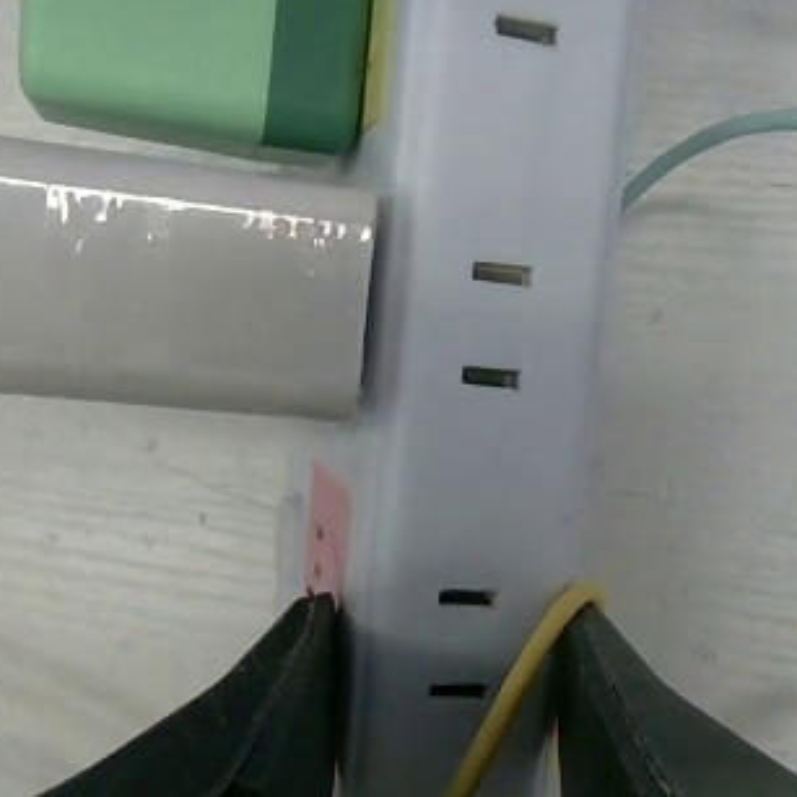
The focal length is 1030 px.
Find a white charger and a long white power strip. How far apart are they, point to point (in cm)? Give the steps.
White charger: at (42, 268), depth ≈ 10.9 cm
Long white power strip: at (494, 157), depth ≈ 12.1 cm
Difference across the image ≈ 5.1 cm
Depth difference = 12.1 − 10.9 = 1.2 cm
Straight-line distance = √(difference across the image² + depth difference²) = √(5.1² + 1.2²) = 5.2 cm
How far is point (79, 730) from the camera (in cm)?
23.1
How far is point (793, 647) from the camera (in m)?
0.208
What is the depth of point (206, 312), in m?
0.113
